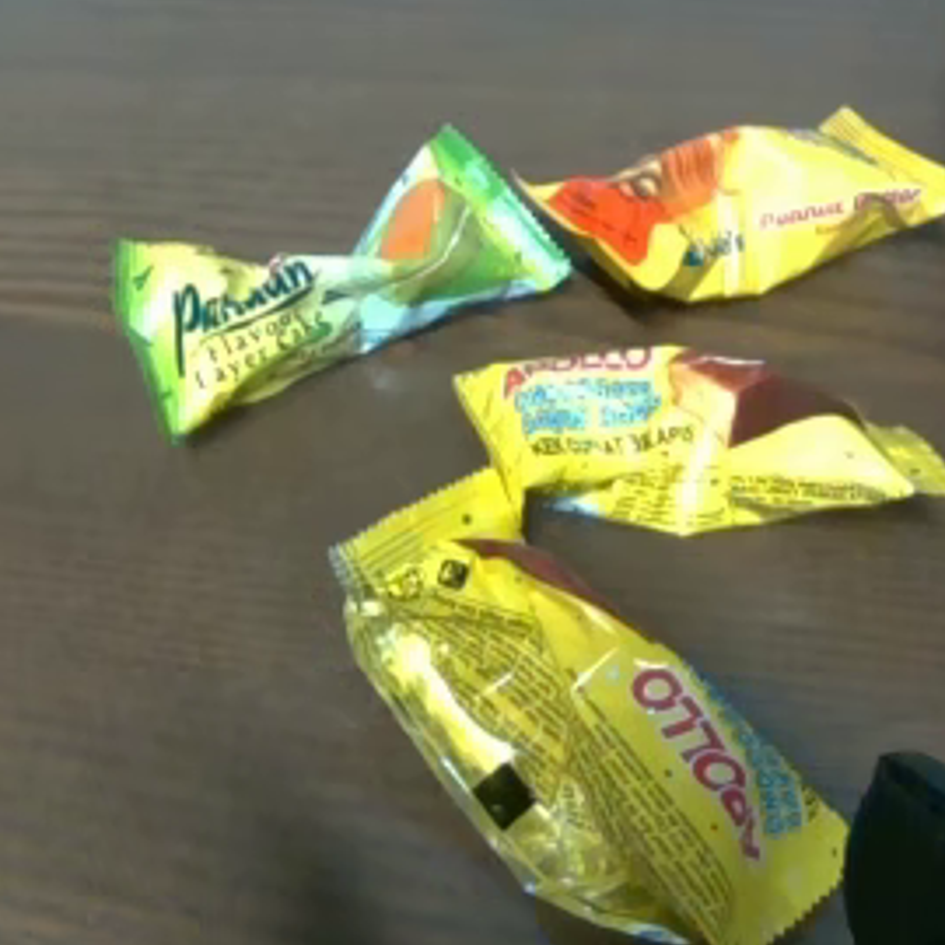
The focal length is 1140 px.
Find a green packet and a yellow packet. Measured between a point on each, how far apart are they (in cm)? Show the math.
Green packet: at (236, 323), depth ≈ 29.3 cm
Yellow packet: at (649, 813), depth ≈ 19.9 cm
Gap across the image ≈ 12.2 cm
Depth gap = 29.3 - 19.9 = 9.4 cm
Straight-line distance = √(gap across the image² + depth gap²) = √(12.2² + 9.4²) = 15.4 cm
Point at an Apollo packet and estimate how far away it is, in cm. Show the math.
Pixel: (680, 442)
Opposite edges: (703, 356), (720, 527)
Size in the image = √((720 - 703)² + (527 - 356)²) = 172 px
Real size ≈ 4.1 cm
Depth = focal length × real size / size in the image = 1140 × 4.1 / 172 = 27.2 cm
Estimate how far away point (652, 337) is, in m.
0.319
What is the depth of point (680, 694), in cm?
21.0
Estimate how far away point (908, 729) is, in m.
0.235
